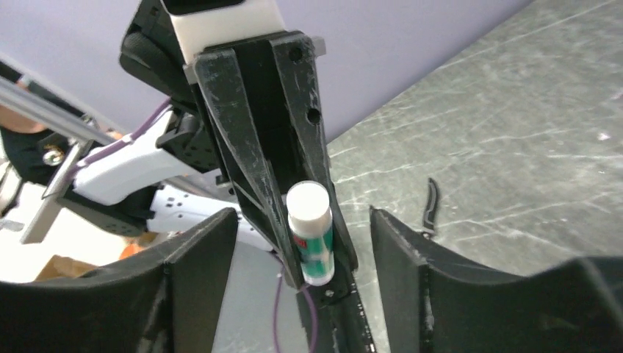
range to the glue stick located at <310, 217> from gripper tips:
0.9 inches
